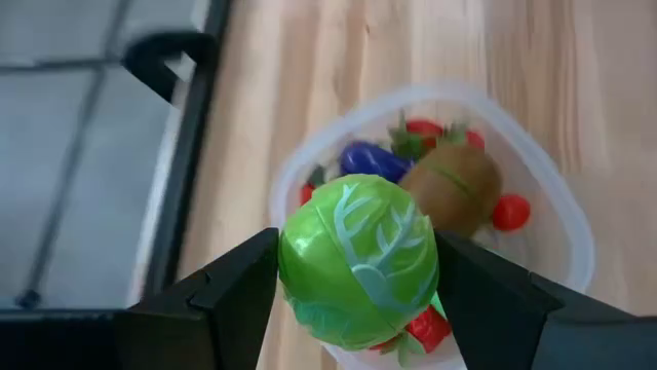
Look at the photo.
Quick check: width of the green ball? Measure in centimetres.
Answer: 4.7 centimeters
